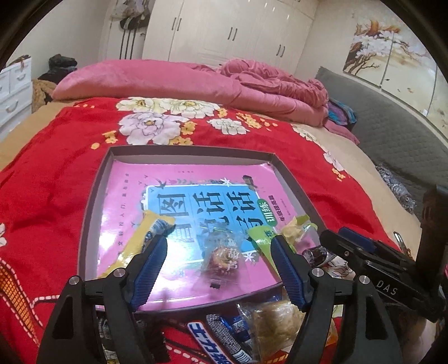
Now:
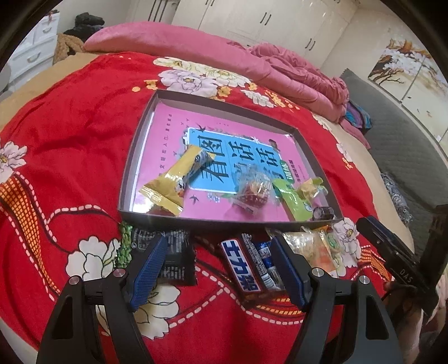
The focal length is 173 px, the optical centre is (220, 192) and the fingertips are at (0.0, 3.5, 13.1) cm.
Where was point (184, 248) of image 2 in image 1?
[148, 336]
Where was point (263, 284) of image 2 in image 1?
[236, 361]
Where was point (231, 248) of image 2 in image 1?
[198, 330]
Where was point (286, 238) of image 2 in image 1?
[259, 312]
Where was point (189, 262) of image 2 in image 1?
[157, 345]
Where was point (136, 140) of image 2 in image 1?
[90, 216]
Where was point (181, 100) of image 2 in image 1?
[137, 154]
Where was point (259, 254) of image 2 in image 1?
[229, 334]
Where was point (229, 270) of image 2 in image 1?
[201, 348]
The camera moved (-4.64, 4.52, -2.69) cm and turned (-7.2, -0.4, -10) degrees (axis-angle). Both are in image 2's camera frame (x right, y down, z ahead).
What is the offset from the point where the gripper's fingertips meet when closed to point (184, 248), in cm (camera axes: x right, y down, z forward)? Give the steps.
In image 1: (148, 336)
Lens distortion: too large to triangulate
Estimated depth ≈ 13.7 cm
Right of the camera ≈ -3.0 cm
Down from the camera ≈ 4.7 cm
Offset = (right, down, depth) − fingertips = (-3.0, 4.7, 13.7) − (0.0, 3.5, 13.1) = (-3.0, 1.2, 0.6) cm
Would closing now pinch that exact spot? maybe
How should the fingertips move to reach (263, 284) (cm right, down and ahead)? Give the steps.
In image 1: (236, 361)
Lens distortion: too large to triangulate
Estimated depth ≈ 13.3 cm
Right of the camera ≈ 3.7 cm
Down from the camera ≈ 8.1 cm
Offset = (right, down, depth) − fingertips = (3.7, 8.1, 13.3) − (0.0, 3.5, 13.1) = (3.7, 4.6, 0.2) cm
Would closing now pinch that exact spot? no
